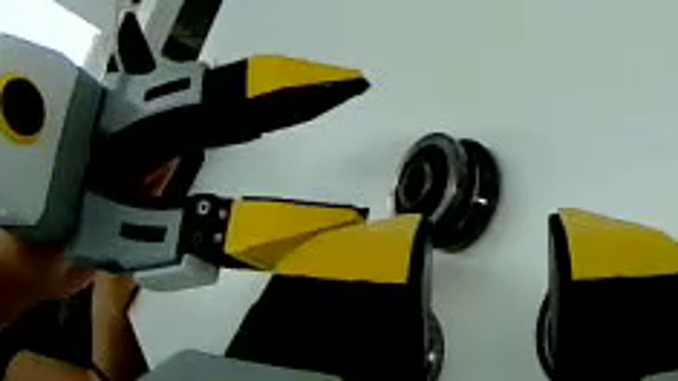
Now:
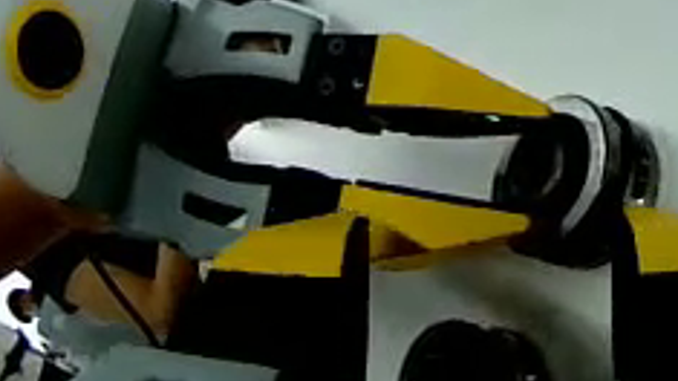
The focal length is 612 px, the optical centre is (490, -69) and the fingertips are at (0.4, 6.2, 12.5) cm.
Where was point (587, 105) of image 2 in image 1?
[448, 141]
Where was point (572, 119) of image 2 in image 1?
[438, 148]
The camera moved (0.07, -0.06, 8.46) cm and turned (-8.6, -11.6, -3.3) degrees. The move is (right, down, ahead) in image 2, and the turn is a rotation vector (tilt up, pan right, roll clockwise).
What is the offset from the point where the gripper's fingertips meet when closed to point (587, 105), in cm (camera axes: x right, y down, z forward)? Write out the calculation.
Match in image 1: (448, 141)
Lens distortion: too large to triangulate
Estimated depth ≈ 13.7 cm
Right of the camera = (x - centre x) · depth / focal length = (587 - 490) · 13.7 / 612 = 2.2 cm
Down from the camera = (y - centre y) · depth / focal length = (105 - (-69)) · 13.7 / 612 = 3.9 cm
From the fingertips = (right, down, depth) - fingertips = (2.2, 3.9, 13.7) - (0.4, 6.2, 12.5) = (1.8, -2.3, 1.2) cm
Between the fingers? no
